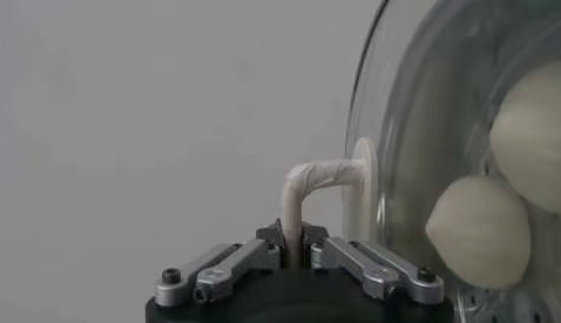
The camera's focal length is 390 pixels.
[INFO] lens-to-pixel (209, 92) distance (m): 0.48
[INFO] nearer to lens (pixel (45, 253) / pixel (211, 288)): pixel (211, 288)
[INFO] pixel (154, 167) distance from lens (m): 0.49
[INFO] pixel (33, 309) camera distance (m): 0.49
